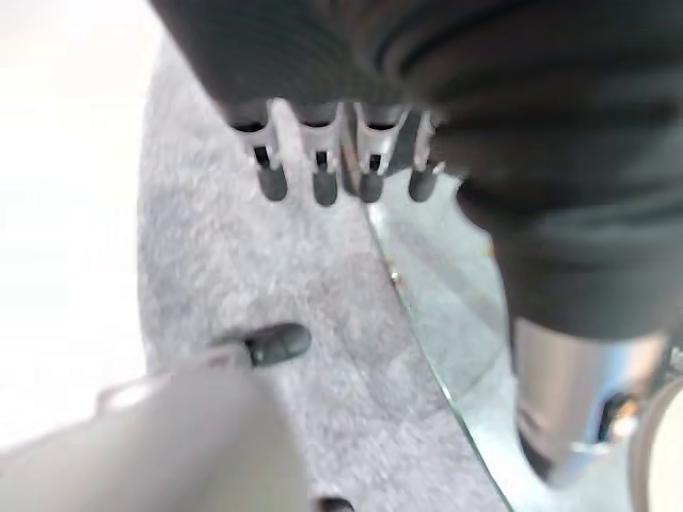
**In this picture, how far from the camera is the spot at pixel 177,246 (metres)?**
Maybe 0.649 m.

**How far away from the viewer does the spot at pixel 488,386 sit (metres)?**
The depth is 0.706 m.

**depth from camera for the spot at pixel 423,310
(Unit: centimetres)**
Its depth is about 70.1 cm.

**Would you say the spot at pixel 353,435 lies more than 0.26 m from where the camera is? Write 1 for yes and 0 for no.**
1

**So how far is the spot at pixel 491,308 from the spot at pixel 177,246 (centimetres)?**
Close to 67.0 cm.

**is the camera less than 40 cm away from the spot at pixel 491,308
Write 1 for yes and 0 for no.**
0

